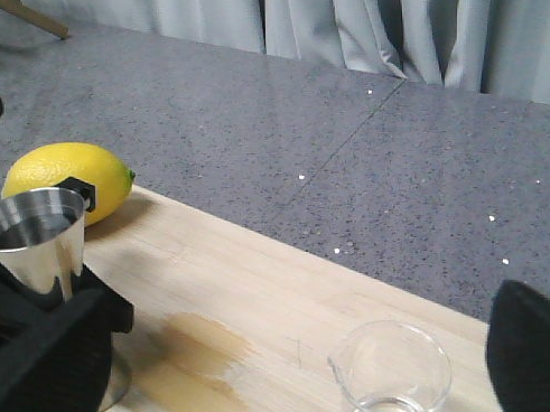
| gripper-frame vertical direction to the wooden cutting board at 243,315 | down |
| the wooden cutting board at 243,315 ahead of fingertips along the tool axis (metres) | 0.19 |
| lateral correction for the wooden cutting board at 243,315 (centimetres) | 4 left |
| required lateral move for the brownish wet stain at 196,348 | left |
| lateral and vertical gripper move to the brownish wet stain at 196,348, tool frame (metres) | 0.06 left, 0.14 down |
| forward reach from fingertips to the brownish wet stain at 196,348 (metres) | 0.17 |
